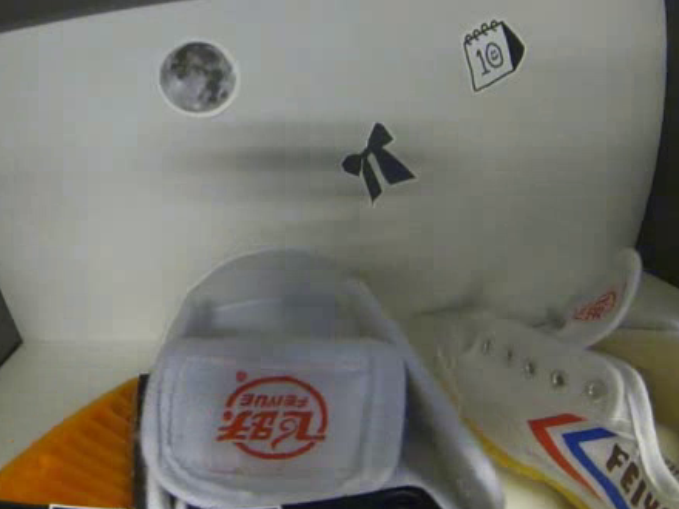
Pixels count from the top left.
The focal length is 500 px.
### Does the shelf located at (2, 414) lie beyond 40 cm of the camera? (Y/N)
N.

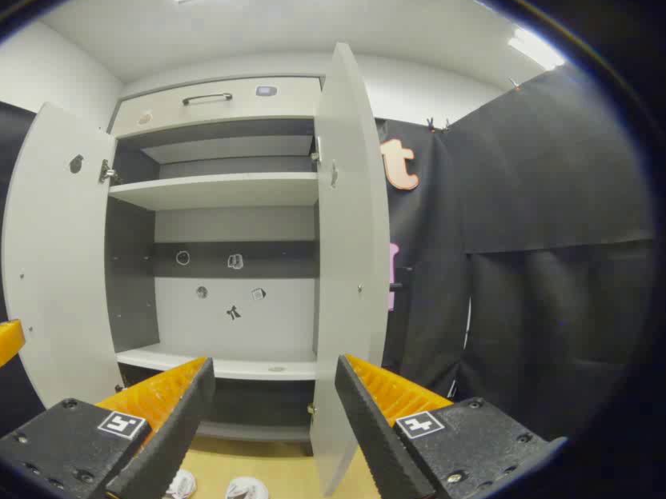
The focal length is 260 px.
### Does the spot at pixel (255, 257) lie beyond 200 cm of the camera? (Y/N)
N.

